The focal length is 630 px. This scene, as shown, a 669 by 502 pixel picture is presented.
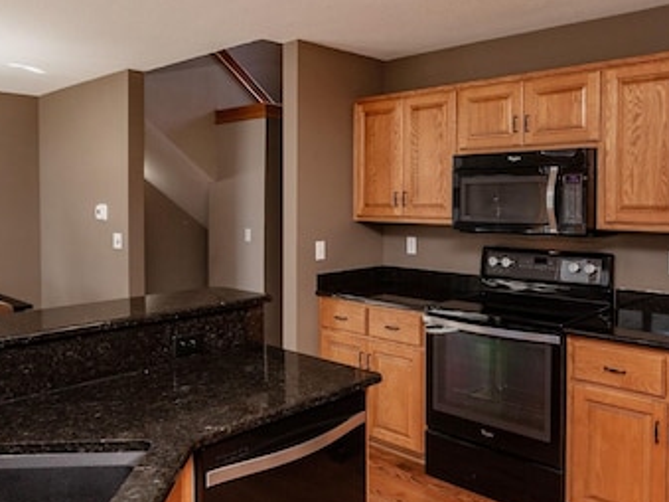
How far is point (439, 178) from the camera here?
3570 mm

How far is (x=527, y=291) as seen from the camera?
11.3ft

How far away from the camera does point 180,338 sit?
83.4 inches

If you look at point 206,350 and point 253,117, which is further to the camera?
point 253,117

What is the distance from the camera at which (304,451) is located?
66.8 inches

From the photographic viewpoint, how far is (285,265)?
3.72 metres

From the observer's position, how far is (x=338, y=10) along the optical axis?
3124 mm

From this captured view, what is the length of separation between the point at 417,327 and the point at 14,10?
2.60 m

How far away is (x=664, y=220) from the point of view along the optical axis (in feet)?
9.04

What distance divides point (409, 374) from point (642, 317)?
47.9 inches

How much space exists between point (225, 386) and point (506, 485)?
1.74 metres

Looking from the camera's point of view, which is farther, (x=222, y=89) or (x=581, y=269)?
(x=222, y=89)

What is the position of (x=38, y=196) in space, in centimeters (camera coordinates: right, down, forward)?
(-257, -47, 563)

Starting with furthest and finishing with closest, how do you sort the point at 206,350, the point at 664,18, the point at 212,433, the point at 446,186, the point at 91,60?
the point at 91,60
the point at 446,186
the point at 664,18
the point at 206,350
the point at 212,433

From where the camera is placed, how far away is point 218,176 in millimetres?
5044

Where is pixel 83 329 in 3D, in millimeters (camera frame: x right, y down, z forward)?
(-727, 227, 1874)

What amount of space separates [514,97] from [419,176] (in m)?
0.71

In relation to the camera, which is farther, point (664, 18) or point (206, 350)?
point (664, 18)

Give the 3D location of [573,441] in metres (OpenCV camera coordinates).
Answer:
(1.06, 0.85, 2.75)

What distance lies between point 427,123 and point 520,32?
73cm

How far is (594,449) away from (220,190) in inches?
132

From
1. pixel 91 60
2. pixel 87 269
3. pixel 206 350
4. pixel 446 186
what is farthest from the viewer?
pixel 87 269

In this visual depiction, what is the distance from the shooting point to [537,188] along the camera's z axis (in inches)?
121
